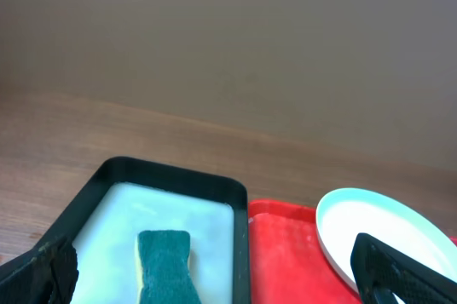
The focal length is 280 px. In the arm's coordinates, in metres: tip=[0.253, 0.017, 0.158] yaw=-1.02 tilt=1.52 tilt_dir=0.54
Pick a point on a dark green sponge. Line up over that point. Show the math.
Dark green sponge: pixel (164, 244)
Spot straight below the gripper: below the picture
Offset right in the picture ≈ -0.021 m
Offset up in the picture ≈ 0.126 m
Picture right, in the arm's axes = (cos(yaw), sin(yaw)) = (cos(-1.02), sin(-1.02)) = (0.523, -0.852)
Picture up, in the arm's axes = (-sin(yaw), cos(yaw)) = (0.852, 0.523)
Move = offset right × picture right + offset up × picture up = -0.021 × (0.523, -0.852) + 0.126 × (0.852, 0.523) = (0.096, 0.084) m
New position = tip + move = (0.253, 0.017) + (0.096, 0.084) = (0.349, 0.101) m
Length of the move = √(0.096² + 0.084²) = 0.128 m
Lined up to begin with (within 0.02 m)? 0.128 ≥ 0.02, so no
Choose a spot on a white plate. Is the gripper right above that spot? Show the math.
White plate: pixel (355, 210)
Spot straight below the gripper: below the picture
Offset right in the picture ≈ 0.237 m
Offset up in the picture ≈ 0.239 m
Picture right, in the arm's axes = (cos(yaw), sin(yaw)) = (cos(-1.02), sin(-1.02)) = (0.523, -0.852)
Picture up, in the arm's axes = (-sin(yaw), cos(yaw)) = (0.852, 0.523)
Move = offset right × picture right + offset up × picture up = 0.237 × (0.523, -0.852) + 0.239 × (0.852, 0.523) = (0.328, -0.077) m
New position = tip + move = (0.253, 0.017) + (0.328, -0.077) = (0.581, -0.060) m
Length of the move = √(0.328² + (-0.077)²) = 0.337 m
Lined up (within 0.02 m)? 0.337 ≥ 0.02, so no
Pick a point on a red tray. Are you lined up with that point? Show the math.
Red tray: pixel (294, 278)
Spot straight below the gripper: below the picture
Offset right in the picture ≈ 0.124 m
Offset up in the picture ≈ 0.130 m
Picture right, in the arm's axes = (cos(yaw), sin(yaw)) = (cos(-1.02), sin(-1.02)) = (0.523, -0.852)
Picture up, in the arm's axes = (-sin(yaw), cos(yaw)) = (0.852, 0.523)
Move = offset right × picture right + offset up × picture up = 0.124 × (0.523, -0.852) + 0.130 × (0.852, 0.523) = (0.176, -0.038) m
New position = tip + move = (0.253, 0.017) + (0.176, -0.038) = (0.429, -0.021) m
Length of the move = √(0.176² + (-0.038)²) = 0.180 m
Lined up (within 0.02 m)? 0.180 ≥ 0.02, so no
